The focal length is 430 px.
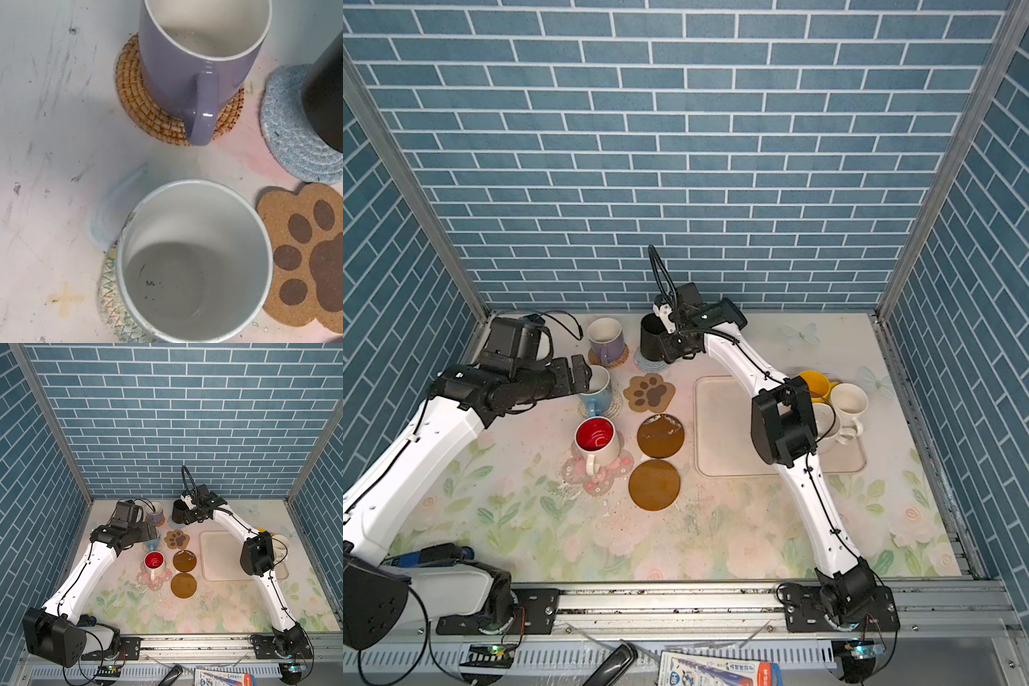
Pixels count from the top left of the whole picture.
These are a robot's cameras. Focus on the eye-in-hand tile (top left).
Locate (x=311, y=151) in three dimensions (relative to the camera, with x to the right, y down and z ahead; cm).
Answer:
(12.5, -1.5, 37.3)

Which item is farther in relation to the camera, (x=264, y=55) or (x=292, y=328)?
(x=264, y=55)

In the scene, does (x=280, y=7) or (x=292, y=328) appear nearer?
(x=292, y=328)

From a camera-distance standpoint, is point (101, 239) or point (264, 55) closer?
point (101, 239)

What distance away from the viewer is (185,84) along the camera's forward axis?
12.18 inches

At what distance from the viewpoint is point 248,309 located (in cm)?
21.4

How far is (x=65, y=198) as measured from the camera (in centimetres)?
33.4

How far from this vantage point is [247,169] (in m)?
0.363

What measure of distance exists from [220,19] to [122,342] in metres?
0.241

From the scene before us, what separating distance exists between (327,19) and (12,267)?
35.5 cm

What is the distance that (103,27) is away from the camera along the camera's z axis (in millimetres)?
392

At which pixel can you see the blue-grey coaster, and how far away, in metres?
(282, 138), 0.373 metres

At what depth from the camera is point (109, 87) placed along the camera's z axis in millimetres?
372

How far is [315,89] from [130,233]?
189 millimetres

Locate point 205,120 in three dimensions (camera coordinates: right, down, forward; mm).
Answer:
(24, -29, 291)

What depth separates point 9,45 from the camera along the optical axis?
373 millimetres

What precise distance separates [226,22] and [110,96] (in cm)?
10.7

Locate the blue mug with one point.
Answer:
[191,262]

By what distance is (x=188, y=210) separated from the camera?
262 millimetres
